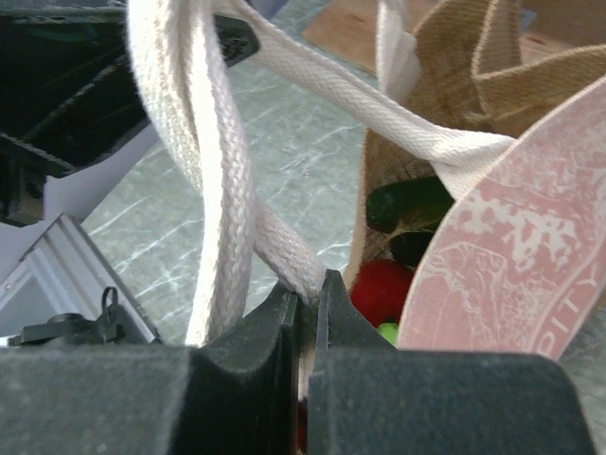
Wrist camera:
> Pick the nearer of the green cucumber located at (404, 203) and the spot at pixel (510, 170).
the spot at pixel (510, 170)
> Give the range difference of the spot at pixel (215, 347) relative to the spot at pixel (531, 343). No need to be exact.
-16 centimeters
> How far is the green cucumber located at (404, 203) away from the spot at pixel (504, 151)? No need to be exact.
13 centimeters
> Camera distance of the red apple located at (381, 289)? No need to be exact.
34 centimeters
